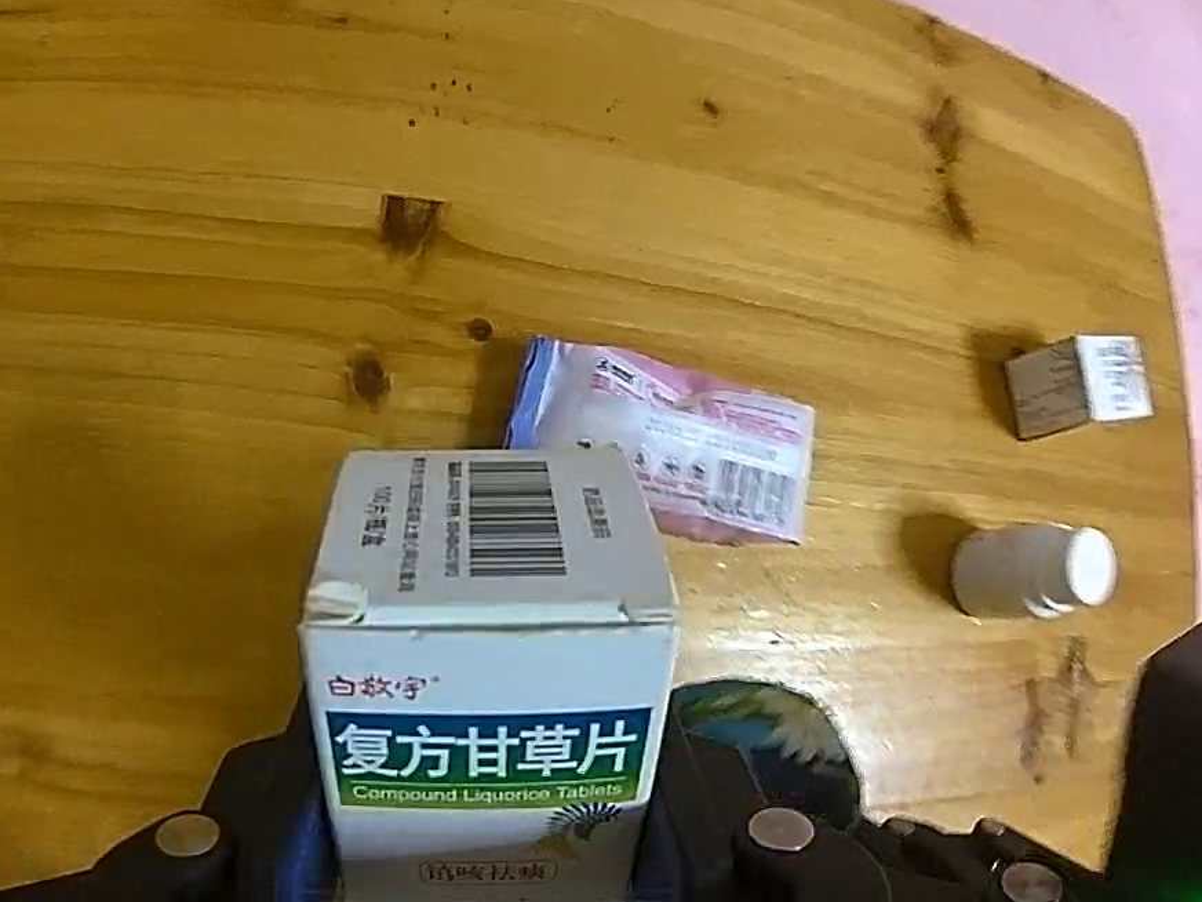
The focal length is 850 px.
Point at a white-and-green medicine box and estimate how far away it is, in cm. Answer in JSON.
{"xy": [485, 632], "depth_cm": 7.1}
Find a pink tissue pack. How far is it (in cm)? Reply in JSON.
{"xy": [722, 458], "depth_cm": 22.0}
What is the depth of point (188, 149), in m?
0.229
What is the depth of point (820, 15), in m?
0.285
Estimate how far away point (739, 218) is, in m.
0.260
